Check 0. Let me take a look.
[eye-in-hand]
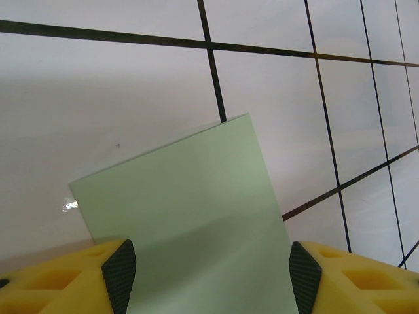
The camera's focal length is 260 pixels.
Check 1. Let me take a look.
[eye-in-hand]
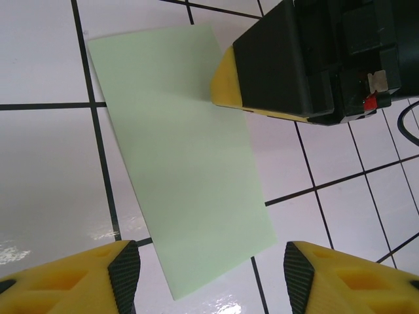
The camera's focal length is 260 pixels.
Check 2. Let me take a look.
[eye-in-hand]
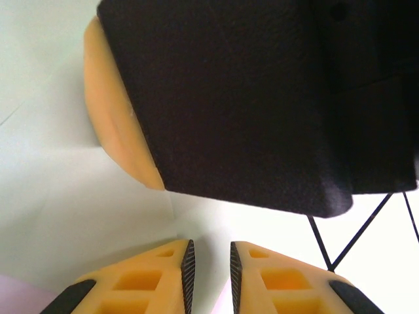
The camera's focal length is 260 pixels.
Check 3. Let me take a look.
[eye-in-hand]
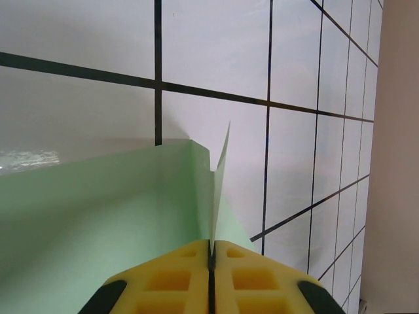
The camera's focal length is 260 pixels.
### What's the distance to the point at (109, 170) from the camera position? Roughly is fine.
around 10 cm

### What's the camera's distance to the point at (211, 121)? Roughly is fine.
around 15 cm

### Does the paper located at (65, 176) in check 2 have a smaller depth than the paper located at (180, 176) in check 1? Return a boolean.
true

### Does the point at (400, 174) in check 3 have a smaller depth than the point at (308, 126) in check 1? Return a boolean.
false

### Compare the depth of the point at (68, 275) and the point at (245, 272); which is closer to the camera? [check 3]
the point at (245, 272)

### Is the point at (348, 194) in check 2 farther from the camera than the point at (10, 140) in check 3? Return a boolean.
false

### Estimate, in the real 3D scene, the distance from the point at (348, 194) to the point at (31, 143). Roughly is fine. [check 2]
around 8 cm

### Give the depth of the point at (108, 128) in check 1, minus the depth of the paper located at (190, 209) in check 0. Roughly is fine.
7 cm

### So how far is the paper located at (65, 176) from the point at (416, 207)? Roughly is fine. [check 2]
around 24 cm

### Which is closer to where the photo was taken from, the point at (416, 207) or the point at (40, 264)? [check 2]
the point at (40, 264)

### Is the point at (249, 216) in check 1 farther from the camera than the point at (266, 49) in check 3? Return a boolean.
true

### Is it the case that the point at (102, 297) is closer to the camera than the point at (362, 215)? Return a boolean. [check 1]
true

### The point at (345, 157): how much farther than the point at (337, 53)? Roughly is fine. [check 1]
around 18 cm

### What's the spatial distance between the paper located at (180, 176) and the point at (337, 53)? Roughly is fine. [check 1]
around 13 cm

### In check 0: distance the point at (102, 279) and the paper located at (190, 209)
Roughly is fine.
around 5 cm

